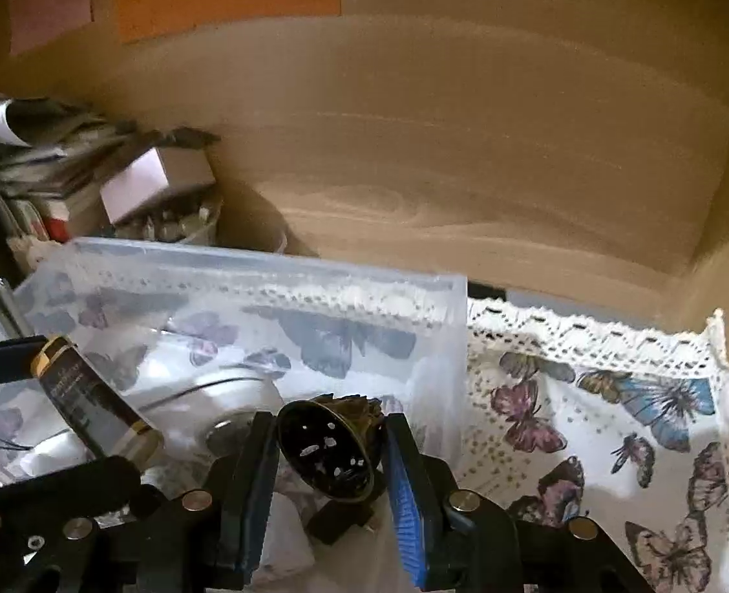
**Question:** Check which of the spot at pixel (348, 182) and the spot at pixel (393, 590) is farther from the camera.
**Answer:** spot at pixel (348, 182)

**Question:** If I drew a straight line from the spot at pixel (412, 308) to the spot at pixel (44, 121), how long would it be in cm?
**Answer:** 36.3

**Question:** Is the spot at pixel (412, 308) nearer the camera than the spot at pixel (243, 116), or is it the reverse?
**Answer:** spot at pixel (412, 308)

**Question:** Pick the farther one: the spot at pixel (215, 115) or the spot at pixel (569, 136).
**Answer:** spot at pixel (215, 115)

